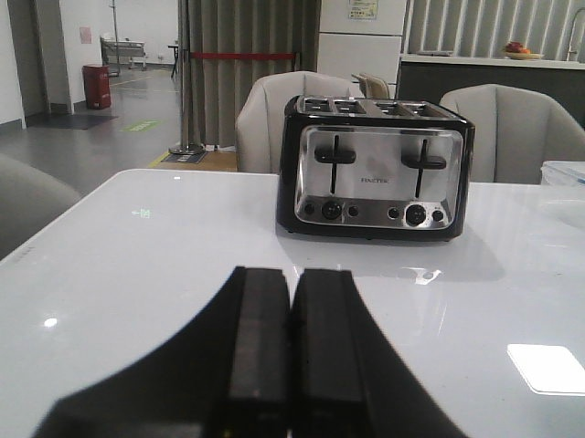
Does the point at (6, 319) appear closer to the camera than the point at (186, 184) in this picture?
Yep.
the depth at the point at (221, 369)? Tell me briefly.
The point at (221, 369) sits 7.4 centimetres from the camera.
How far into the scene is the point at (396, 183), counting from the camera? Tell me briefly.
From the lens, the point at (396, 183) is about 61.0 centimetres away.
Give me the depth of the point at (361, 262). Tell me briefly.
The point at (361, 262) lies at roughly 58.0 centimetres from the camera.
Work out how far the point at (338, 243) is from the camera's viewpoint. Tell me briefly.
Looking through the camera, the point at (338, 243) is about 63.1 centimetres away.
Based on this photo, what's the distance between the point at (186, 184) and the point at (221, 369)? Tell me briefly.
The 3D distance between the point at (186, 184) and the point at (221, 369) comes to 80.4 centimetres.
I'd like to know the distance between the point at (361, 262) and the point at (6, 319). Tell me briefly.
A string stretched from the point at (361, 262) to the point at (6, 319) would measure 39.4 centimetres.
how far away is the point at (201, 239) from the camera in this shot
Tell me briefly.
The camera is separated from the point at (201, 239) by 62.7 centimetres.
